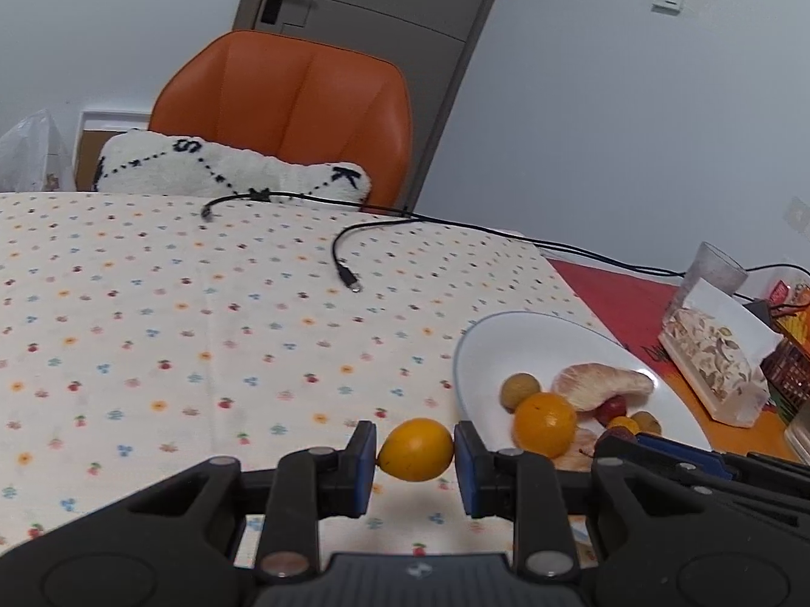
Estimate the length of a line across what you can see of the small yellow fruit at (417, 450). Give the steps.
Actual size ≈ 2.3 cm
Opposite edges: (403, 480), (433, 420)
Size in the image = √((433 - 403)² + (480 - 420)²) = 67 px
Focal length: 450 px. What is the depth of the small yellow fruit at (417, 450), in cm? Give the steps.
Distance from the camera = focal length · actual size / size in the image = 450 · 2.3 / 67 = 15.4 cm
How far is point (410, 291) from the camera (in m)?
0.389
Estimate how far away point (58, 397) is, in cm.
18.1
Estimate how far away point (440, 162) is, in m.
1.732
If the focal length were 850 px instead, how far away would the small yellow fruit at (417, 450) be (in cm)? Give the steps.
Distance from the camera = focal length · actual size / size in the image = 850 · 2.3 / 67 = 29.2 cm
